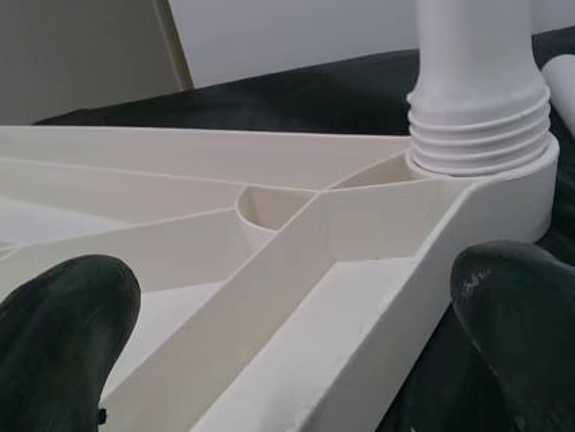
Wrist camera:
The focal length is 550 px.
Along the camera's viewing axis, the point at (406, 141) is 24 cm out.
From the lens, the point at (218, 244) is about 23 cm away.
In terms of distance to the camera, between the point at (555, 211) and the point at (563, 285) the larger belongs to the point at (555, 211).
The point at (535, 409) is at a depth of 8 cm.
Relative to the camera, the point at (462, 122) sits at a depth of 20 cm.
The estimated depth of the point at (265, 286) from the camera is 19 cm.
